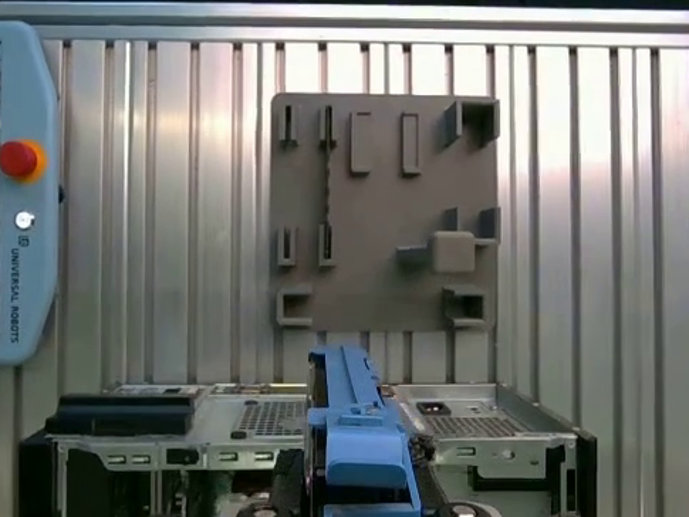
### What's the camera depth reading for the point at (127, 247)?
I'd estimate 50.4 cm.

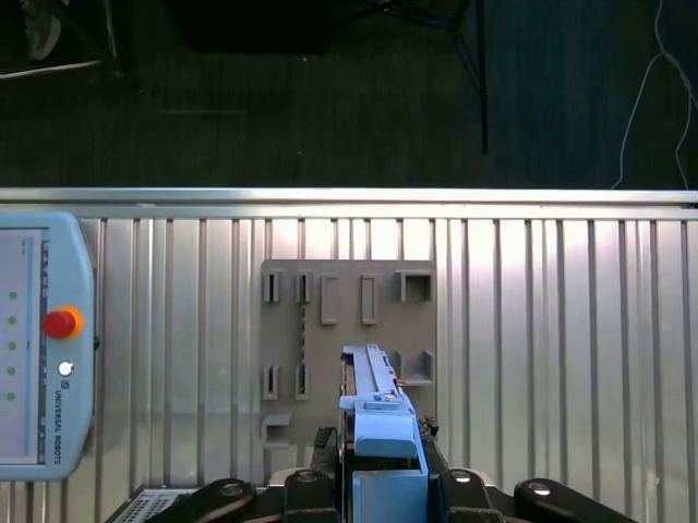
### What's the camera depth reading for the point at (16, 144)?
I'd estimate 131.8 cm.

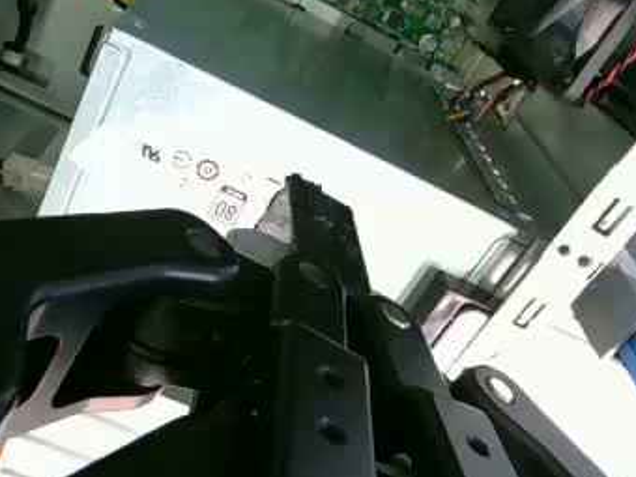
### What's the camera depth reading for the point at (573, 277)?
I'd estimate 22.4 cm.

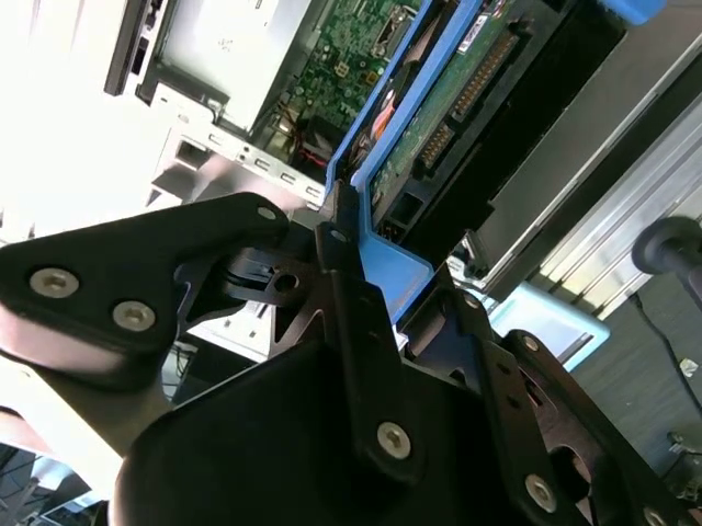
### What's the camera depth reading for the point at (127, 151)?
I'd estimate 50.3 cm.

